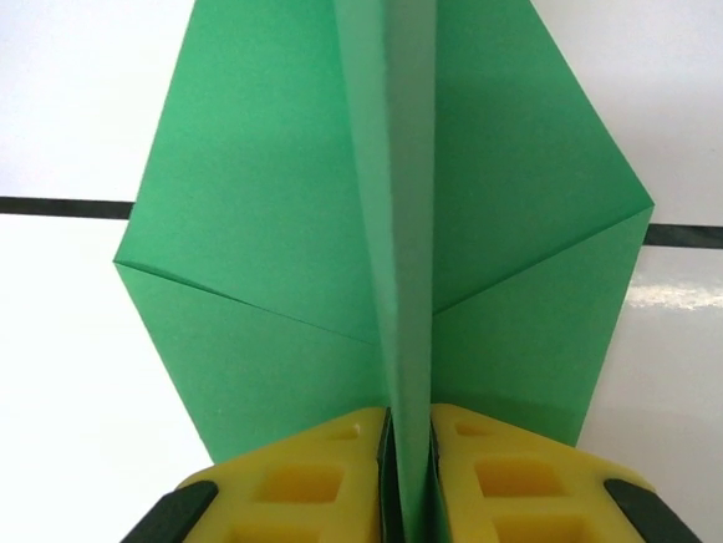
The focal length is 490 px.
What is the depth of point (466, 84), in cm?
9.1
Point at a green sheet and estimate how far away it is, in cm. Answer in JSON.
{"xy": [332, 135], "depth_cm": 9.5}
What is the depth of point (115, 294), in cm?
10.7
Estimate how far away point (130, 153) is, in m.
0.11
